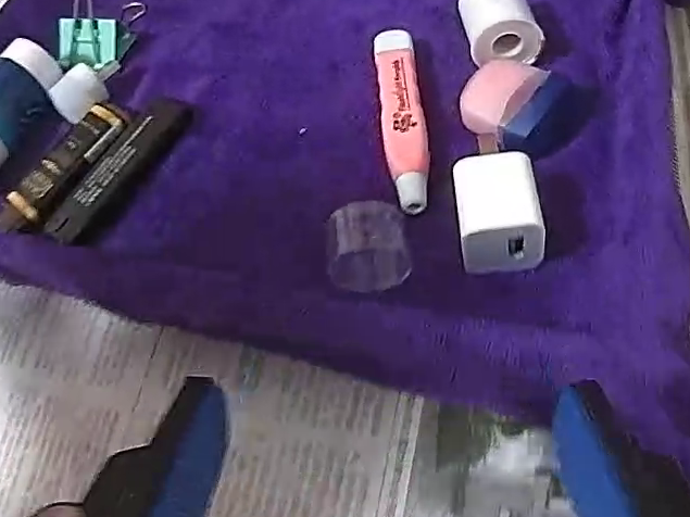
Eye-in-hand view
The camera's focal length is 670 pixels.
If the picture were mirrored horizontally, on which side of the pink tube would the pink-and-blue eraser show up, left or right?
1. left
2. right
1.
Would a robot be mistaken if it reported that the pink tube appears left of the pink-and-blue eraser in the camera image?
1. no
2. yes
1.
